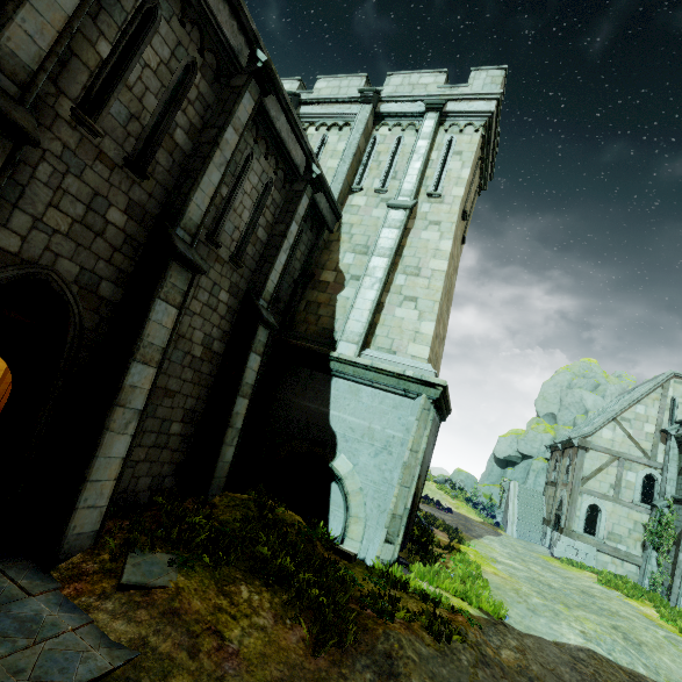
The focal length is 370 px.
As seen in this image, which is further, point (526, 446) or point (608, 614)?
point (526, 446)

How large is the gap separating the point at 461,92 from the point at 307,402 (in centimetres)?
1221

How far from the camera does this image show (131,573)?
5.41 metres

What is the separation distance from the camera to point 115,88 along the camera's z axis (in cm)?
577

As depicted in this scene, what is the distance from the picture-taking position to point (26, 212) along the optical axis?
16.5ft

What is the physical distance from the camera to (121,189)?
6.23 m

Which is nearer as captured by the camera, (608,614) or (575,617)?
(575,617)

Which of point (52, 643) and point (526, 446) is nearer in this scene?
point (52, 643)

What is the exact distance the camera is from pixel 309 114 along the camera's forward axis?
15473 millimetres

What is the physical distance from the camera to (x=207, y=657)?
476 centimetres

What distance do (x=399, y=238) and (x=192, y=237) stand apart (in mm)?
6729

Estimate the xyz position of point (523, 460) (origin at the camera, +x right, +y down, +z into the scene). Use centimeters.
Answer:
(1922, 1258, 3980)

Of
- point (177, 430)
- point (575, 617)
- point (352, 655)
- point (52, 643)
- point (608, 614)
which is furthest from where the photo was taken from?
point (608, 614)

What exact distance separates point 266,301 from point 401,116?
9.52 m

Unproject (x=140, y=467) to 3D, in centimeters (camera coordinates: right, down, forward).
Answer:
(-410, 258, 756)

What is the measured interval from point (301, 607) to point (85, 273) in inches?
258

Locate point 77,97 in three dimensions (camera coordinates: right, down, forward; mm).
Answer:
(-3869, -3583, 5322)

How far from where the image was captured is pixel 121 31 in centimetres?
566

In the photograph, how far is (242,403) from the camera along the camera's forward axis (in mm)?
9277

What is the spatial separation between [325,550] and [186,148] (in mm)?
9349

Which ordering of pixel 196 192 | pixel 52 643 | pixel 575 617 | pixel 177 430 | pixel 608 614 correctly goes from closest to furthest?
pixel 52 643
pixel 196 192
pixel 177 430
pixel 575 617
pixel 608 614

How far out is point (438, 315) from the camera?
1141 cm

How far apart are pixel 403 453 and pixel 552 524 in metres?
23.7
